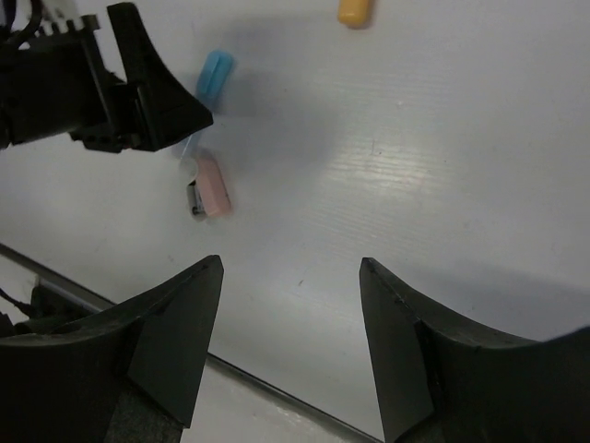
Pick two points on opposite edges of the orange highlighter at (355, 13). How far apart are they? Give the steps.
Physical size ≈ 2.5 cm
Edge pixels: (338, 13), (370, 13)
Size in the image = 370 - 338 = 32 px
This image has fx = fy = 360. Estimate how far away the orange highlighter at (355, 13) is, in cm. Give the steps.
Depth = focal length · physical size / size in the image = 360 · 2.5 / 32 = 28.1 cm
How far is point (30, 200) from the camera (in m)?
0.53
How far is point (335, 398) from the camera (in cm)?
32.3
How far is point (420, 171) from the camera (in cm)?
28.5
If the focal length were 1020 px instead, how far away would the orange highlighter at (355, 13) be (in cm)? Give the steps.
Depth = focal length · physical size / size in the image = 1020 · 2.5 / 32 = 79.7 cm
